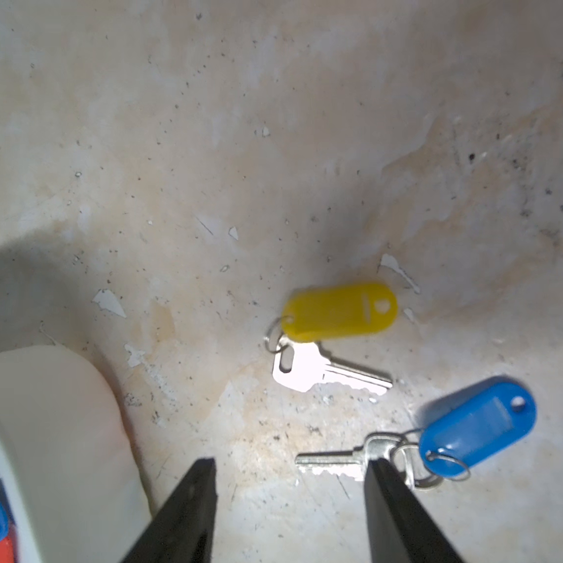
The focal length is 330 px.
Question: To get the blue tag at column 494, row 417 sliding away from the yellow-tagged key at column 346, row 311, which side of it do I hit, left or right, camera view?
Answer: left

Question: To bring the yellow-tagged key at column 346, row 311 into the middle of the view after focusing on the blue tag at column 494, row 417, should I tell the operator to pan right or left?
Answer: left

